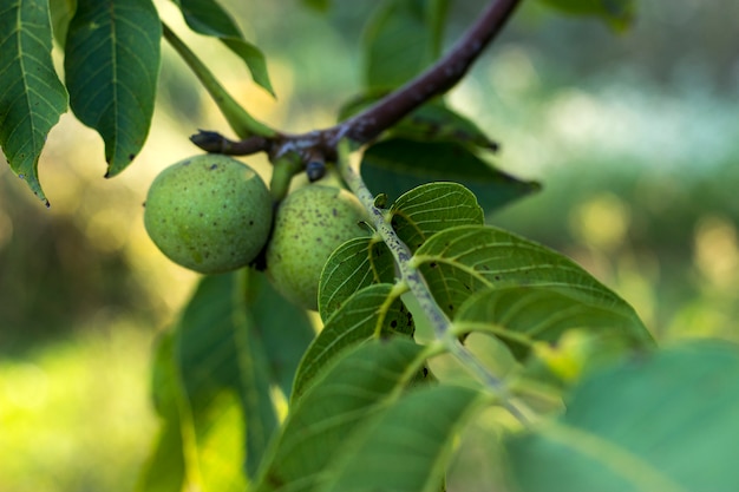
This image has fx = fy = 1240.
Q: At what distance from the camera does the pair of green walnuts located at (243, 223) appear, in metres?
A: 0.434
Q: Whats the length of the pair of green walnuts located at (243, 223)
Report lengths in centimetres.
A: 7.8
